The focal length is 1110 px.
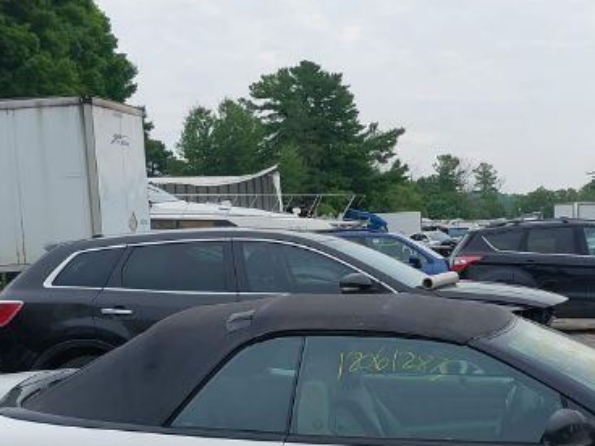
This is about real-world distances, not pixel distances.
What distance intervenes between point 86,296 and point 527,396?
525cm

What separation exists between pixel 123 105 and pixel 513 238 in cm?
663

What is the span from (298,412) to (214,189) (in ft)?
139

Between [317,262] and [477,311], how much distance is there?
13.8ft

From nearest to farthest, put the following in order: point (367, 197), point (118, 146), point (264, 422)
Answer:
1. point (264, 422)
2. point (118, 146)
3. point (367, 197)

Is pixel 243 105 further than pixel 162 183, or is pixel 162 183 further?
pixel 243 105

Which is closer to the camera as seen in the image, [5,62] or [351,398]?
[351,398]

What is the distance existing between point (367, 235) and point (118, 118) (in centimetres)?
440

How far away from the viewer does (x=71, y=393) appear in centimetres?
457

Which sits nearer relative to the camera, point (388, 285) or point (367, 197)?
point (388, 285)

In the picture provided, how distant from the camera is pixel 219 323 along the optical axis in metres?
4.58

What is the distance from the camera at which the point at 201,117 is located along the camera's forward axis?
80.8 m

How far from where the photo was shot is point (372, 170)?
7401cm

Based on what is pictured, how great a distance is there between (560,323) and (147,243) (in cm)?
1038

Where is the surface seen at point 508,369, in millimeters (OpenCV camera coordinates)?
(804, 558, 4144)

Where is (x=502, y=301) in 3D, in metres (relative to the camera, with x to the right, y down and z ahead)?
(1.67, 0.64, 8.92)

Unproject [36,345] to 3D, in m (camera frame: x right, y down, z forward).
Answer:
(-1.98, 0.94, 8.60)

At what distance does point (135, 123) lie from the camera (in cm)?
1886

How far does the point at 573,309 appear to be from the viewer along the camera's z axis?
50.9 feet

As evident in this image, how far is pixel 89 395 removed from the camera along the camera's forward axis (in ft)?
14.8

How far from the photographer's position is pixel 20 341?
863cm

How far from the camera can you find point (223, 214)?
25.7 m

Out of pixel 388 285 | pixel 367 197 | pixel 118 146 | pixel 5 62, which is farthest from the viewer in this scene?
pixel 367 197
